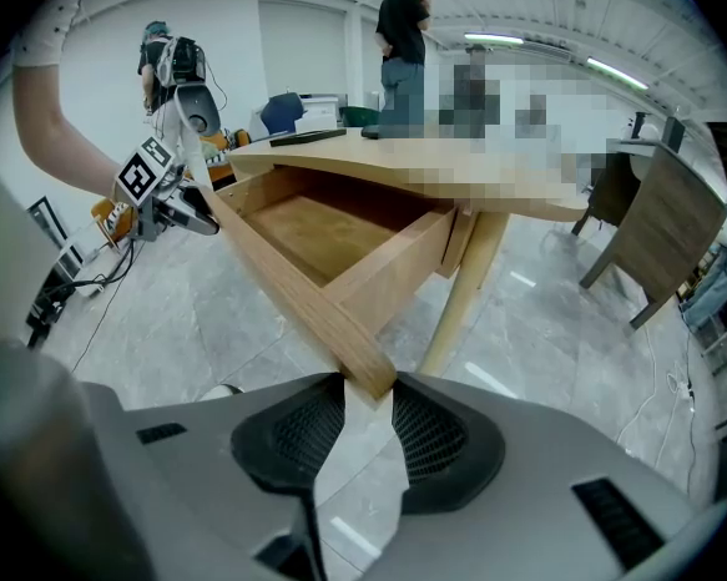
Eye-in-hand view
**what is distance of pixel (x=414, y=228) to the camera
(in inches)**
5.3 inches.

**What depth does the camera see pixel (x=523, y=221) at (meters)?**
1.018 meters.

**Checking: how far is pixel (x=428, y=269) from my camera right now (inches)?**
7.8 inches.

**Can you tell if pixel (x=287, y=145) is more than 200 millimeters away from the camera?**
Yes.

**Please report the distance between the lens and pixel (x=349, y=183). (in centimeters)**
37.5 centimeters.

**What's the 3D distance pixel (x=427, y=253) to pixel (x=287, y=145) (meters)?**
0.374 meters.

